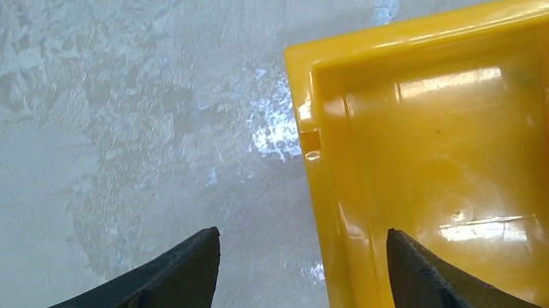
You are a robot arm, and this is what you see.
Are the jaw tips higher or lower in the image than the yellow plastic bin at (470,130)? Lower
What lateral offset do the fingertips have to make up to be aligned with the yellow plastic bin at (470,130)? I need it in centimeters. Right by 8.6 centimeters
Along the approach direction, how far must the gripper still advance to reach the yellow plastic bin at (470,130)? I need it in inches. 2.8 inches
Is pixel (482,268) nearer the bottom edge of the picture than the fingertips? Yes
